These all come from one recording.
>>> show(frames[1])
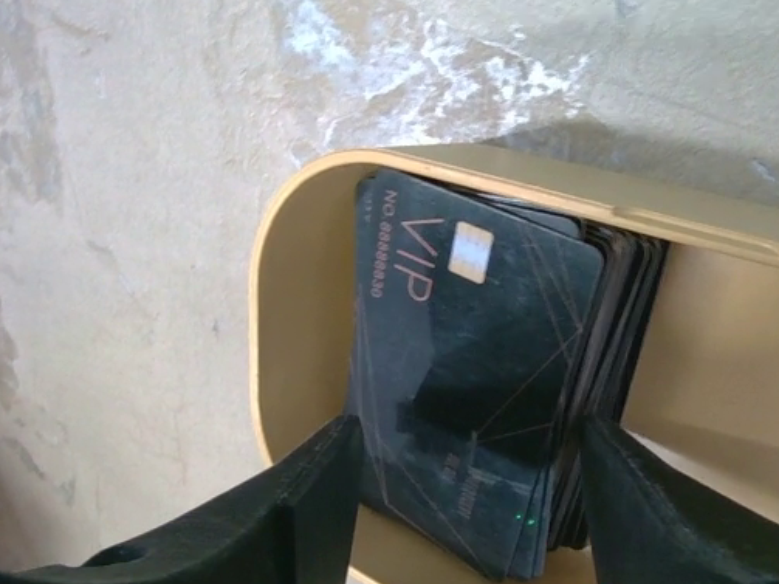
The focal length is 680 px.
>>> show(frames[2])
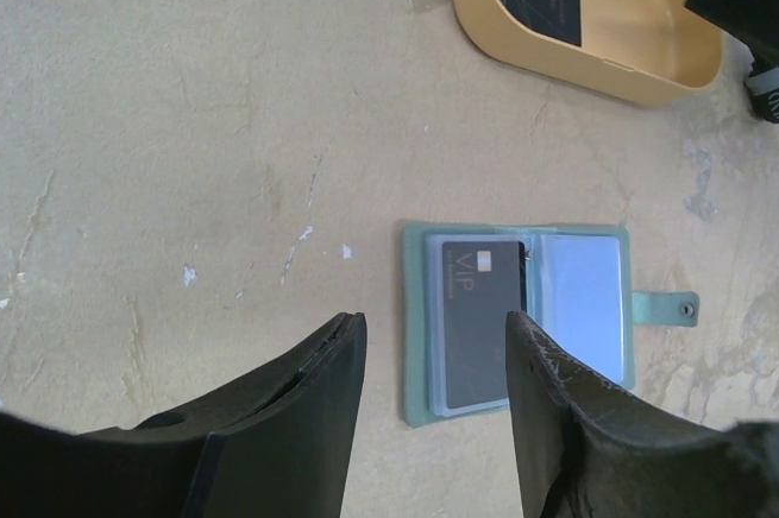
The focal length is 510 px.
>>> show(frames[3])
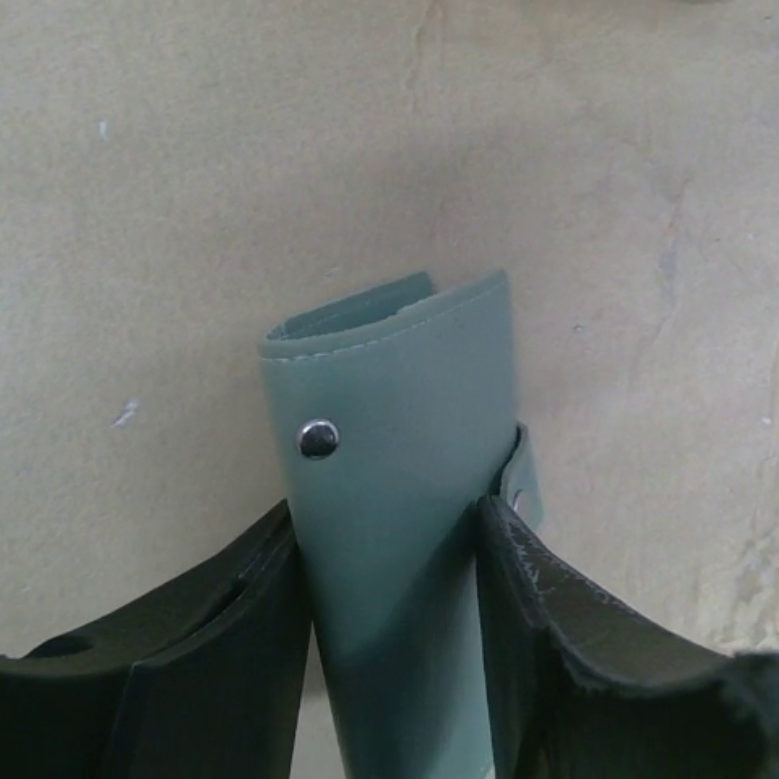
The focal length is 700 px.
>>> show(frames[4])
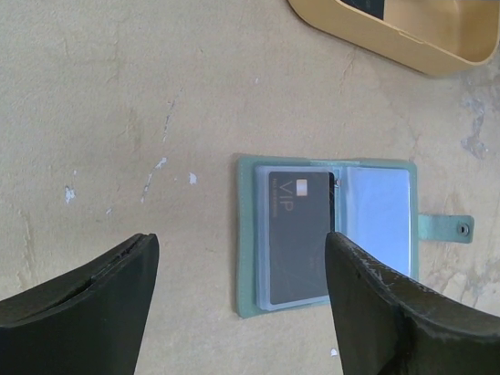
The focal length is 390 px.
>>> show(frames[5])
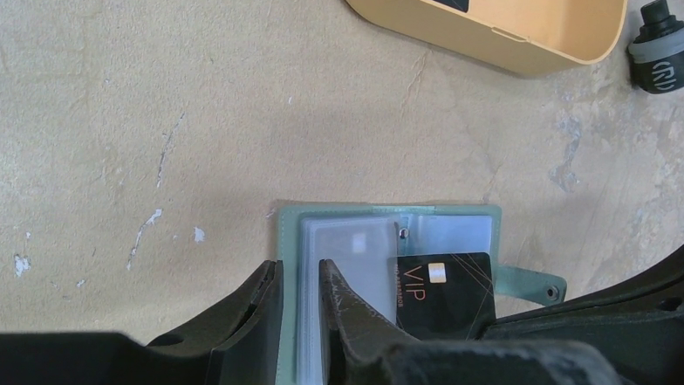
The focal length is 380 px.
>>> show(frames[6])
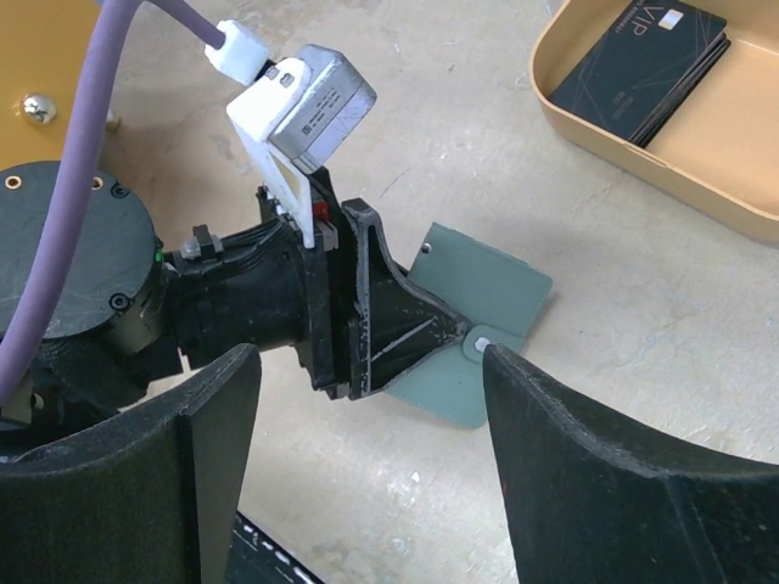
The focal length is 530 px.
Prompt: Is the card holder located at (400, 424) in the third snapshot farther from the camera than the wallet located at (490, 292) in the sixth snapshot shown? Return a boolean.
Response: false

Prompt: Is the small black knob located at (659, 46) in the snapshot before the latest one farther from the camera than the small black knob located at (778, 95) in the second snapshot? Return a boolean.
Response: false

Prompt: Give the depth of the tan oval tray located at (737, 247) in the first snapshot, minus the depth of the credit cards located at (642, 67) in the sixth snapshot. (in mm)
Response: -206

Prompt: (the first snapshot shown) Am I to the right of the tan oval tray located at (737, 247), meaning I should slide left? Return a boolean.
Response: false

